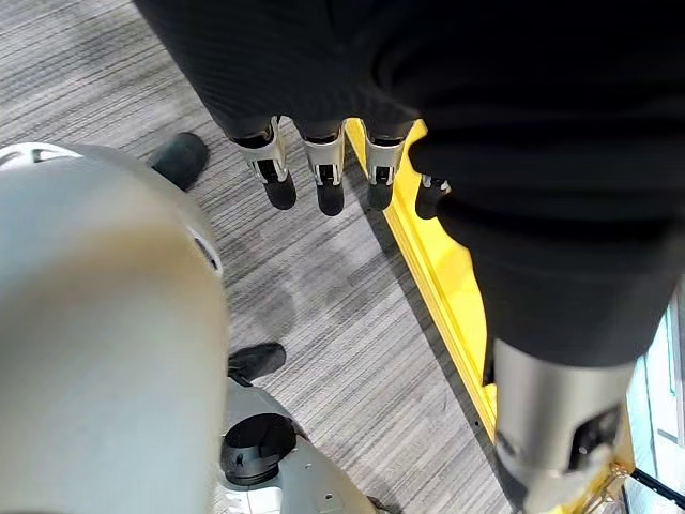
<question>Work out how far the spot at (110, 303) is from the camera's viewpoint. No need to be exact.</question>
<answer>6 inches</answer>
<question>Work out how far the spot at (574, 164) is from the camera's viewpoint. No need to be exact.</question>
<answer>2 inches</answer>
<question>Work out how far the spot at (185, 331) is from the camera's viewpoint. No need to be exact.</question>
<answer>6 inches</answer>
